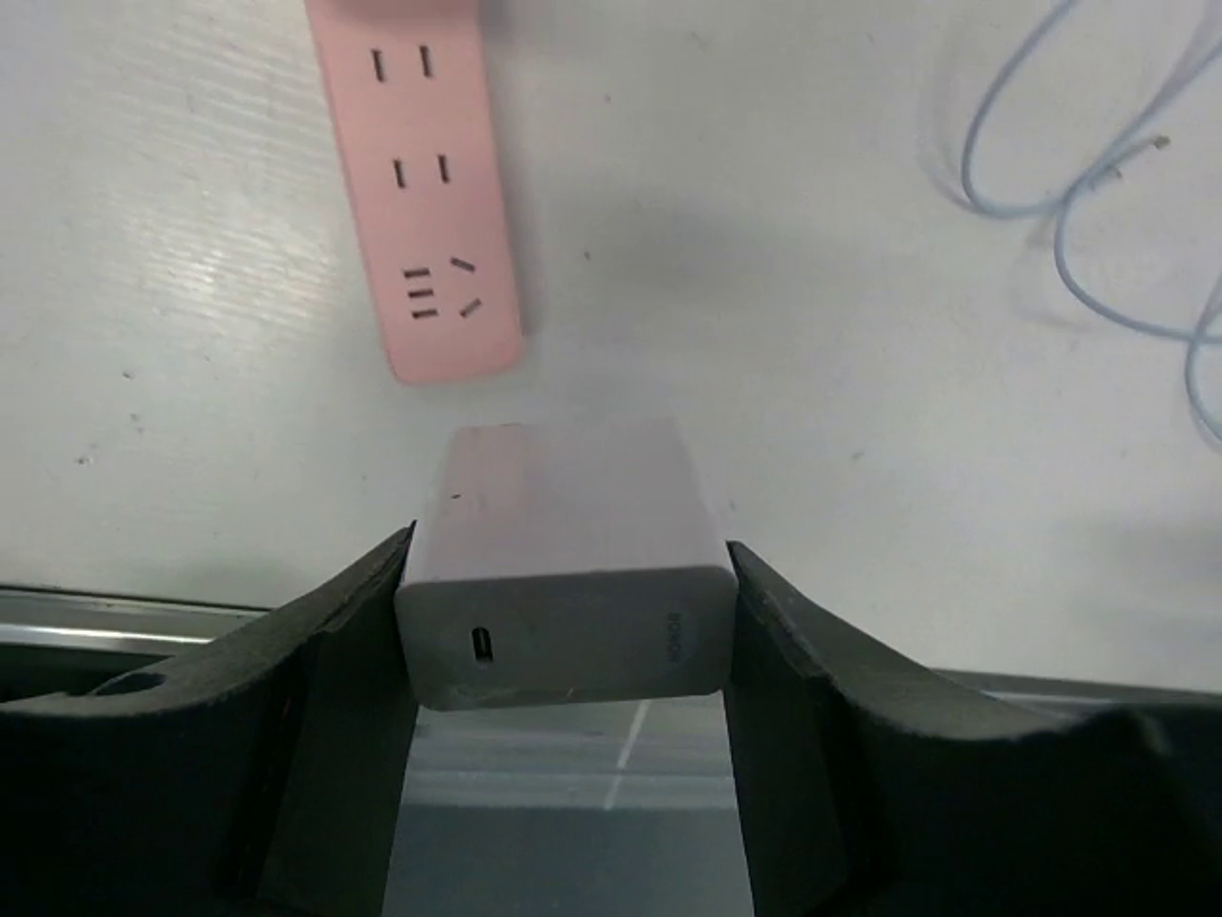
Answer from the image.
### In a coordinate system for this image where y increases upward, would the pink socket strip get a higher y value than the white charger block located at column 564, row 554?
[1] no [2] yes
[2] yes

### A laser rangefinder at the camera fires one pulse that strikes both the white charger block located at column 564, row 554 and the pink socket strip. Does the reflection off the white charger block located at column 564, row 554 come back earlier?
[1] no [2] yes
[2] yes

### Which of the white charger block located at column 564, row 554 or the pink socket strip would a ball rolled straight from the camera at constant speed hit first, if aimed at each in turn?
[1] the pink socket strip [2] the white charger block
[2] the white charger block

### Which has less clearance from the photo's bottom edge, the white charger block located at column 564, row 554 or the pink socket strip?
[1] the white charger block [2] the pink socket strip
[1] the white charger block

